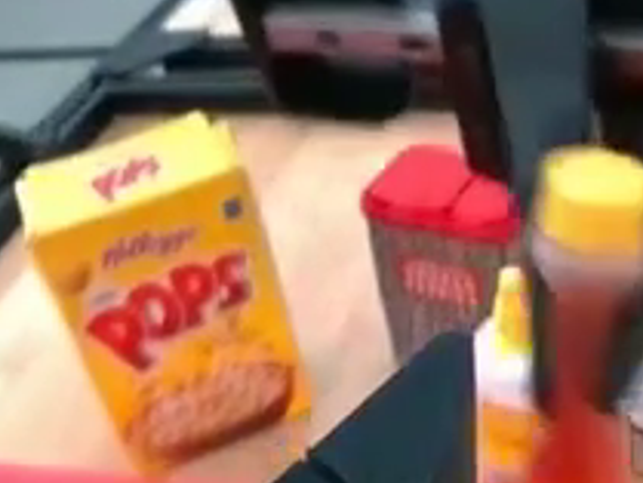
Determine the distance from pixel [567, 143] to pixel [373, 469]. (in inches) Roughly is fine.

The distance is about 4 inches.

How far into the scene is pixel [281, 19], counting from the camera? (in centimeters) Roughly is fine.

Depth: 22 centimeters.

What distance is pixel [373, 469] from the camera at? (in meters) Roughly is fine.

The camera is 0.07 meters from pixel [373, 469].

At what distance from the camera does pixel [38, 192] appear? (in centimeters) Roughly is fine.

That's 34 centimeters.

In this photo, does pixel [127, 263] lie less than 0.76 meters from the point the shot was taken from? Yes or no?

Yes.

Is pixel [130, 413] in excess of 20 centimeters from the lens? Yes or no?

Yes.

